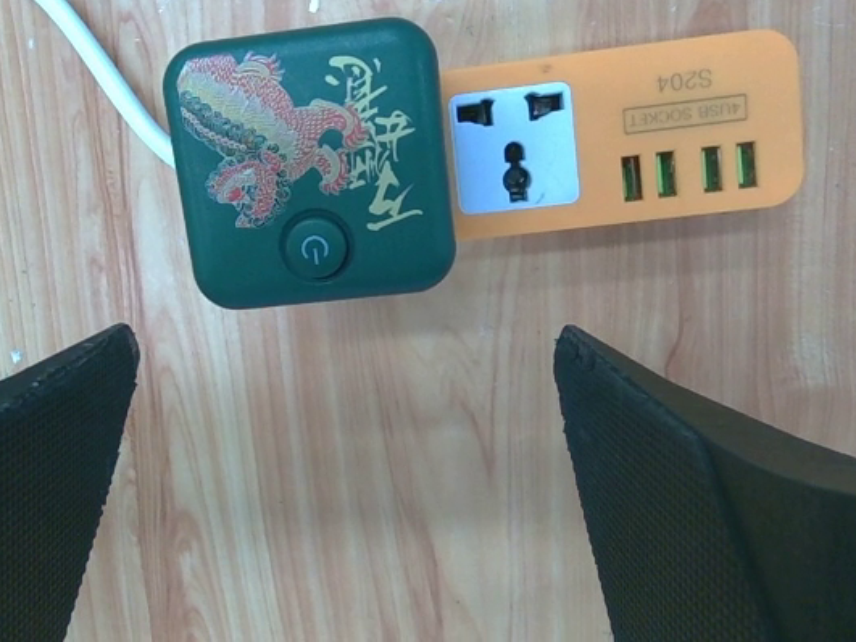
Question: If the orange plastic power strip and the dark green cube-shaped plug were swept leftward together in the camera's view, which of the dark green cube-shaped plug or the orange plastic power strip would be at the back, liable to be bumped from behind?
Answer: the orange plastic power strip

Question: In a horizontally flipped print of this photo, which half, right or left, should you tell a friend to check for the orange plastic power strip?
Answer: left

